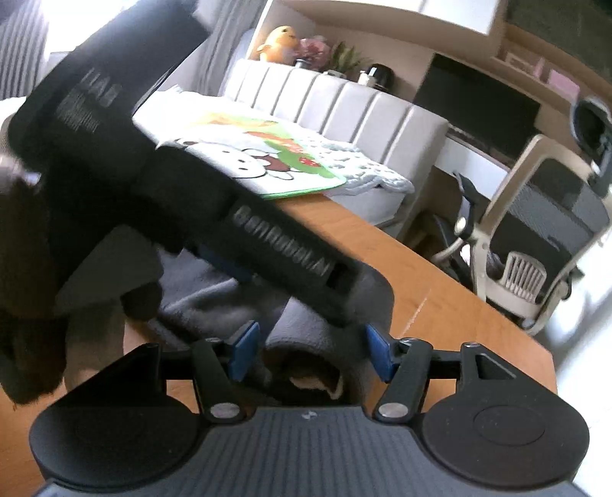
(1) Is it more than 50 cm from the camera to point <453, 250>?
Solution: yes
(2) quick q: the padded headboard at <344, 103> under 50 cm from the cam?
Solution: no
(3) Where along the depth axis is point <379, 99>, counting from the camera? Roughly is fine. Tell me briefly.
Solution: Along the camera's viewing axis, point <379, 99> is 117 cm out.
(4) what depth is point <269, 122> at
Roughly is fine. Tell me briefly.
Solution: Looking through the camera, point <269, 122> is about 100 cm away.
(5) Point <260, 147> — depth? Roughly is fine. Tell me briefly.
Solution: From the lens, point <260, 147> is about 66 cm away.
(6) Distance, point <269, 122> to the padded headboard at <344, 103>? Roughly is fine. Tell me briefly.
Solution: The direct distance between point <269, 122> and the padded headboard at <344, 103> works out to 50 cm.
